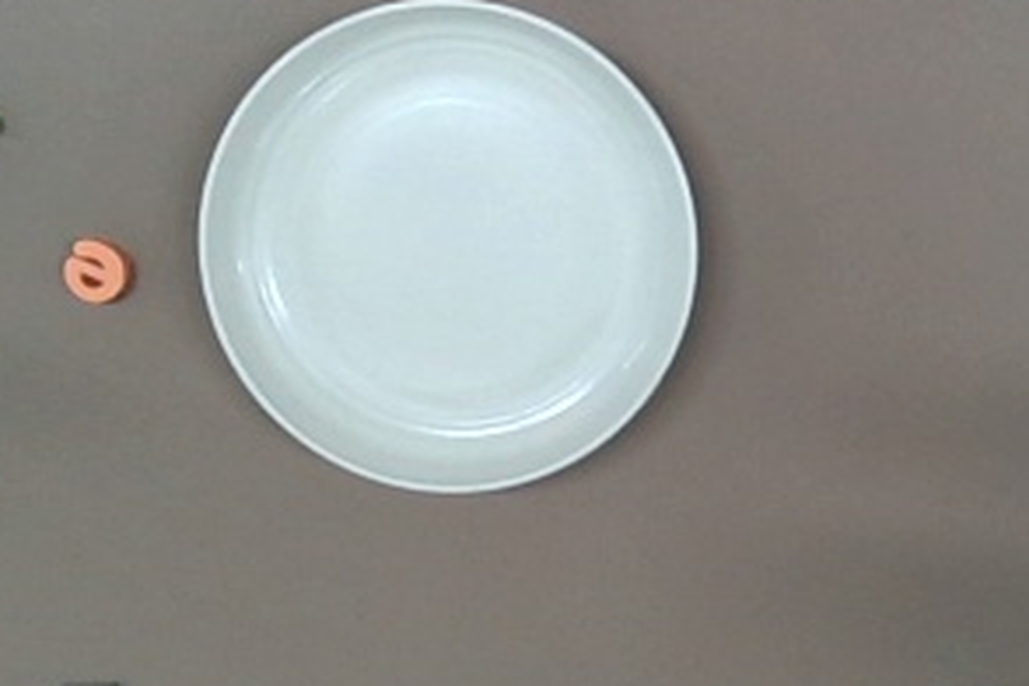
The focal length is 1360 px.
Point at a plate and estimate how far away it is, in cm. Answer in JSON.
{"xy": [446, 208], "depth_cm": 55.4}
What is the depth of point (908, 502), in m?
0.570
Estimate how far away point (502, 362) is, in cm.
56.3
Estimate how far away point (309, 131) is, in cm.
54.7
